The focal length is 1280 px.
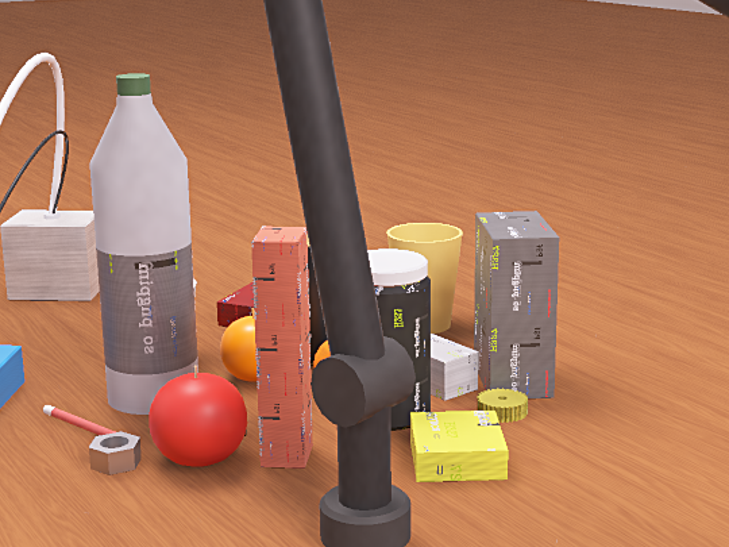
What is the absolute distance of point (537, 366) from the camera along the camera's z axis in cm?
122.1

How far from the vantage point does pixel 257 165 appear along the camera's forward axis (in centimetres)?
226.5

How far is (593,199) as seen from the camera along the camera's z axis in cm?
199.6

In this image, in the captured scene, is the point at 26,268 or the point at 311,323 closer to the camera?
the point at 311,323

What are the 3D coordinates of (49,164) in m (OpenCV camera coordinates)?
(-0.561, -0.195, 2.296)

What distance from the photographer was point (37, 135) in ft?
8.387

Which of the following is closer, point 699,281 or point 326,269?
point 326,269

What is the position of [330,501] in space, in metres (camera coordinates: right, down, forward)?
(-0.026, 0.170, 0.958)

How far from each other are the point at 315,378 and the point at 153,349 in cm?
30.9

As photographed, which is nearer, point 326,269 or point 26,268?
point 326,269

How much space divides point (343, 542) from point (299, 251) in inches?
9.39

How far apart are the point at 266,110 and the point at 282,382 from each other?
1.806 m

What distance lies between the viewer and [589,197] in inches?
78.94

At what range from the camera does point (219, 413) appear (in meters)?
1.066

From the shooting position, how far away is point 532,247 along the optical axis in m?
1.186

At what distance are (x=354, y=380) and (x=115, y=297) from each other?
36.1cm

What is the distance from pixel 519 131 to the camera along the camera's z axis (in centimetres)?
253.9
